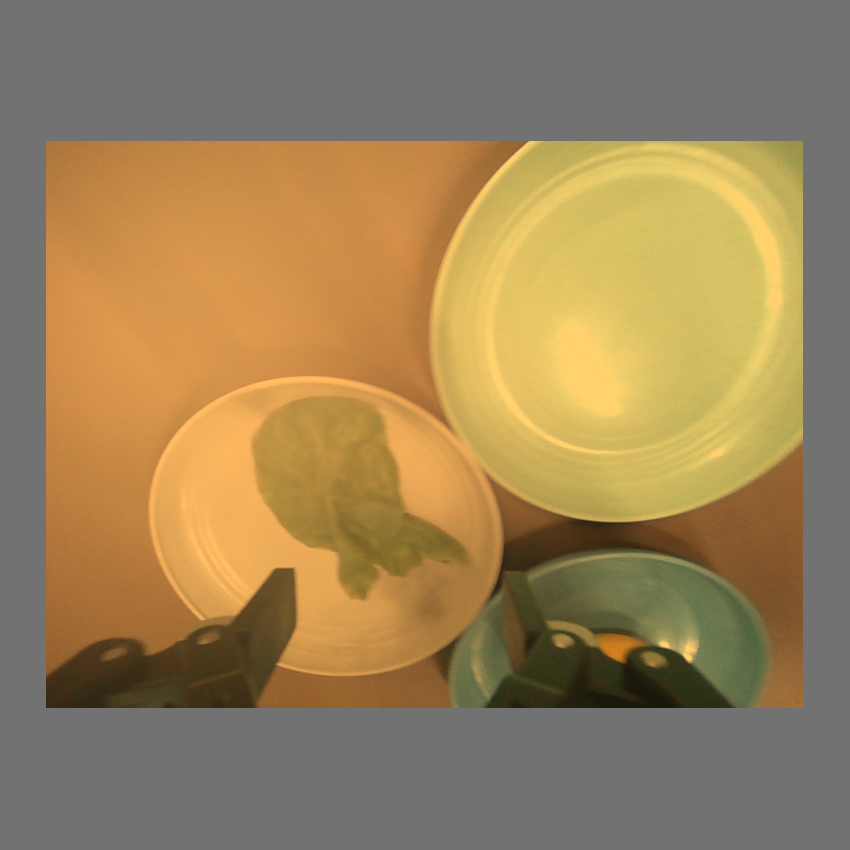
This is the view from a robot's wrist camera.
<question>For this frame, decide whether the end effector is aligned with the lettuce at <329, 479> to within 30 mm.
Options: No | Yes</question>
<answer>No</answer>
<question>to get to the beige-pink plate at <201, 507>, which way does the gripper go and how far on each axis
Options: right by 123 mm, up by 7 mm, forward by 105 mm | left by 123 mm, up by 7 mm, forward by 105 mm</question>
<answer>left by 123 mm, up by 7 mm, forward by 105 mm</answer>
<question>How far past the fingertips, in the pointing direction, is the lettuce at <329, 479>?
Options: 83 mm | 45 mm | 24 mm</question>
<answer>83 mm</answer>
